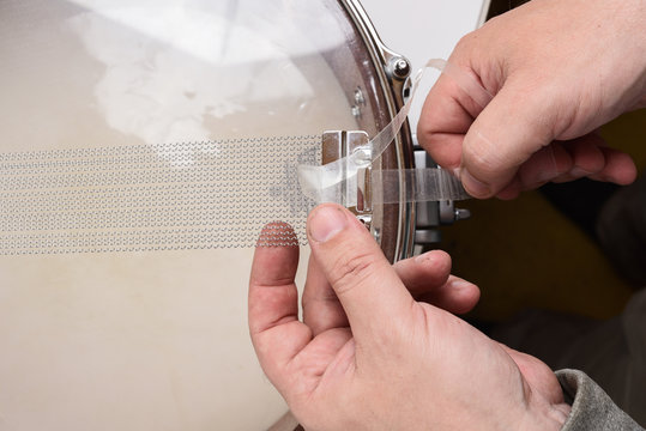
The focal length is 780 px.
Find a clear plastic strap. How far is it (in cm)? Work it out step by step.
Pixel: (355, 162)
Opposite edges: (309, 198), (472, 76)
Size in pixels = sqrt((472 - 309)^2 + (198 - 76)^2) = 204 px
True size: about 8.2 cm
Depth = focal length * true size / size in pixels = 780 * 8.2 / 204 = 31.4 cm
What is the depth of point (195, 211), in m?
0.32
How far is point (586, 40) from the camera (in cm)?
30.0
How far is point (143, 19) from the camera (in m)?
0.34
